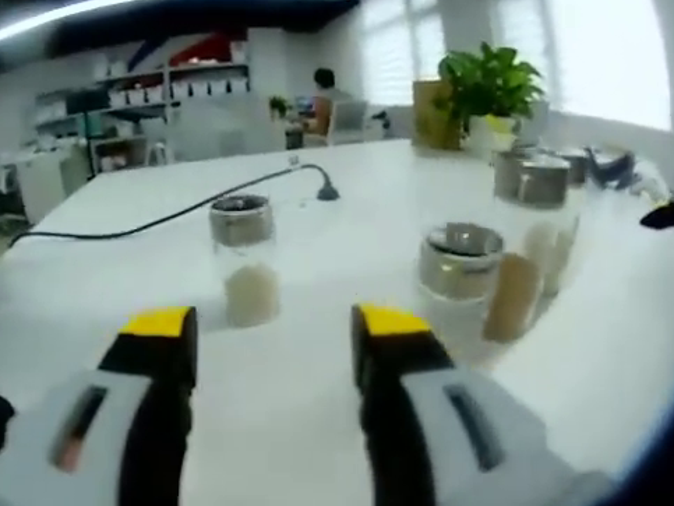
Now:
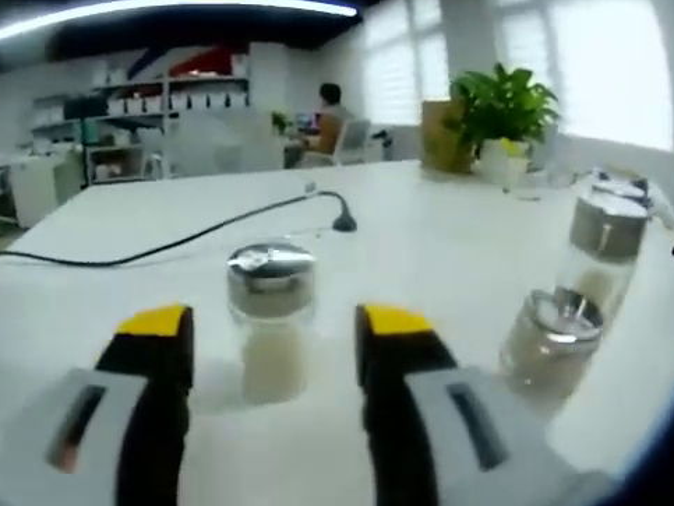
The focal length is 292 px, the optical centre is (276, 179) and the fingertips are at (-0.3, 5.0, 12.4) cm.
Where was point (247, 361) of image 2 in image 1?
[229, 290]
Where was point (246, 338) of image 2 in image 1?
[230, 275]
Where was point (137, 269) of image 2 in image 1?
[143, 237]
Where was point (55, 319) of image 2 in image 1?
[72, 280]
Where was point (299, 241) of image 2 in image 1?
[285, 210]
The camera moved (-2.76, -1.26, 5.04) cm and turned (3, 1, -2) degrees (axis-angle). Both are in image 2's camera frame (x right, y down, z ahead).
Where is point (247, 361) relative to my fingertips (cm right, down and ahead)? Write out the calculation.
Same point in image 1: (229, 290)
Lens distortion: too large to triangulate
Estimated depth ≈ 13.4 cm
Right of the camera ≈ -1.5 cm
Down from the camera ≈ 9.7 cm
From the fingertips = (right, down, depth) - fingertips = (-1.5, 9.7, 13.4) - (-0.3, 5.0, 12.4) = (-1.2, 4.7, 1.0) cm
Would the fingertips close on that exact spot? no
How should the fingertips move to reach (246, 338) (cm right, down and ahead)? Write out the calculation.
Same point in image 1: (230, 275)
Lens distortion: too large to triangulate
Estimated depth ≈ 13.1 cm
Right of the camera ≈ -1.5 cm
Down from the camera ≈ 8.0 cm
From the fingertips = (right, down, depth) - fingertips = (-1.5, 8.0, 13.1) - (-0.3, 5.0, 12.4) = (-1.2, 3.0, 0.7) cm
Would the fingertips close on that exact spot? no
